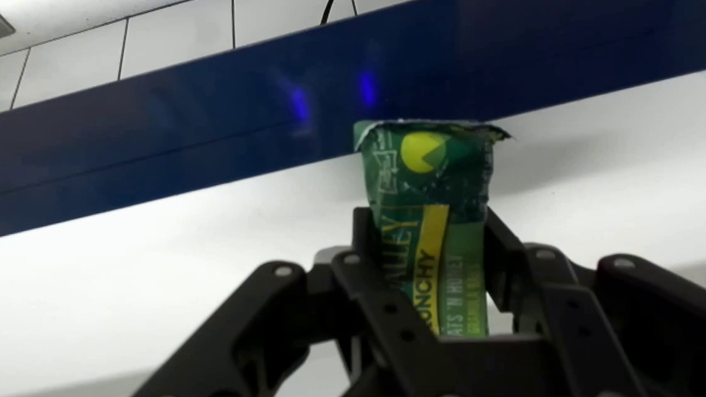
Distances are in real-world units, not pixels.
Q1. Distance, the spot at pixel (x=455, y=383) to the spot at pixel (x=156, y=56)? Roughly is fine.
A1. I get 803mm.

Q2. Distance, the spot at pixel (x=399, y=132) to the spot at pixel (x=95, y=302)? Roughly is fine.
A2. I get 200mm.

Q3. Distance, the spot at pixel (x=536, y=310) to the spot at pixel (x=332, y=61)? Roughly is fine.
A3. I get 130mm.

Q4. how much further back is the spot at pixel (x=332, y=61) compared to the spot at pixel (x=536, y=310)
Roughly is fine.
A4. Around 86mm, I think.

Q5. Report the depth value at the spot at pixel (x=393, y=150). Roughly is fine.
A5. Depth: 140mm.

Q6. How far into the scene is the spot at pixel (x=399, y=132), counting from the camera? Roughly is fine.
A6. It's 141mm away.

